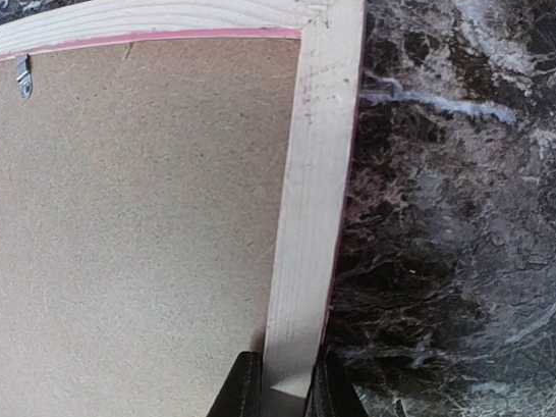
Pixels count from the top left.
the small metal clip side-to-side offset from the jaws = left: 110 millimeters
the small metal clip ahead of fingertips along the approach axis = 60 millimeters
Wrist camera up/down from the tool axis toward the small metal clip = up
